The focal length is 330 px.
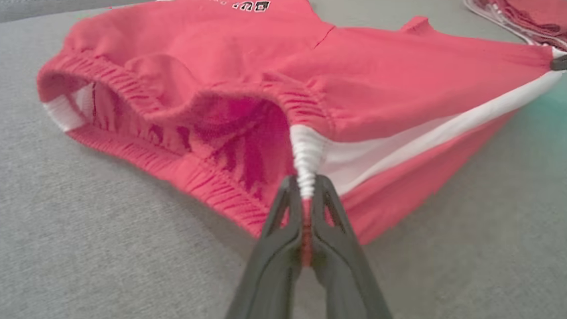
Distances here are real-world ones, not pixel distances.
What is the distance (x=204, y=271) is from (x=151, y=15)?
8.08 inches

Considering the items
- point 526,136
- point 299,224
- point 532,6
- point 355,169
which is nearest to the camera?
point 299,224

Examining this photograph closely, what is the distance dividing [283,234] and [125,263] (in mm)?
112

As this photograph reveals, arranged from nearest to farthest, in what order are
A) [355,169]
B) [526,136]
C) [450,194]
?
[355,169]
[450,194]
[526,136]

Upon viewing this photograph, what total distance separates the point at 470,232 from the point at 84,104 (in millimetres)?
240

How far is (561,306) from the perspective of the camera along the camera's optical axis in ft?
0.582

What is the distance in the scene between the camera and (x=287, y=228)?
8.0 cm

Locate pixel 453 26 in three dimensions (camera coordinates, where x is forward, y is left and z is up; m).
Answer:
(0.371, -0.201, 0.158)

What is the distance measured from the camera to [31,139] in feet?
0.653

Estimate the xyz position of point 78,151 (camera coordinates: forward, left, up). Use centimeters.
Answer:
(19.6, 11.9, 0.4)

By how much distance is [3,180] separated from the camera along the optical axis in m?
0.179

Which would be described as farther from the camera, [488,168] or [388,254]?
[488,168]

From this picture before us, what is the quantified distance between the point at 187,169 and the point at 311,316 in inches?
3.53

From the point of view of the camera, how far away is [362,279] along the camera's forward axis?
68 millimetres

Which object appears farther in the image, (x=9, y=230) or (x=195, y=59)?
(x=195, y=59)

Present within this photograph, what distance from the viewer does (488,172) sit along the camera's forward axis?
222 mm

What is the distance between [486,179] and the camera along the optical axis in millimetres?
217

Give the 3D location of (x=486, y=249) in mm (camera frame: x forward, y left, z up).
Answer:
(187, -122, -54)

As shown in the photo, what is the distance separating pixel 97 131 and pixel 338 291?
179mm

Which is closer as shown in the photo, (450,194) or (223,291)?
(223,291)

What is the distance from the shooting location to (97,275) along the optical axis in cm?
15.2

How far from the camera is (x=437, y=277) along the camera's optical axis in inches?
6.80
